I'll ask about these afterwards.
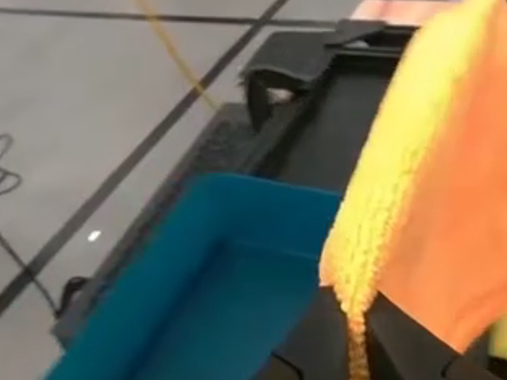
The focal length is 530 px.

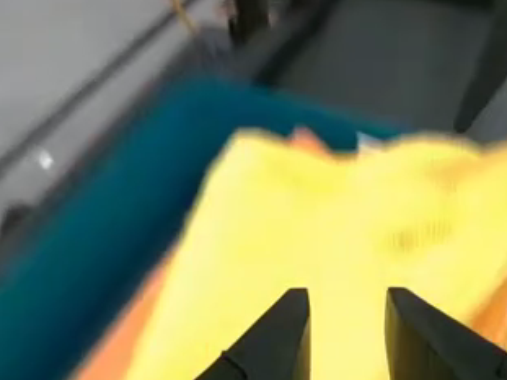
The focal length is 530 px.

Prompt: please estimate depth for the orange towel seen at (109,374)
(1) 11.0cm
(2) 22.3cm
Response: 2

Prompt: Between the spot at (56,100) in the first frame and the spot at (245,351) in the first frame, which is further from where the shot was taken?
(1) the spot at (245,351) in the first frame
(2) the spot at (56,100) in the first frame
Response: 2

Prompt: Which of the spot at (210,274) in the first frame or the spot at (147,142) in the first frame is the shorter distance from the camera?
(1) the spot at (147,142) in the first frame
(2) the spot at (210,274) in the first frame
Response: 2

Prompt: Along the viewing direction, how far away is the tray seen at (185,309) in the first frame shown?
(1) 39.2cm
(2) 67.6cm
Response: 1

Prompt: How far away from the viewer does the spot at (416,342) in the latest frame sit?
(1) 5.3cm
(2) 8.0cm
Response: 2

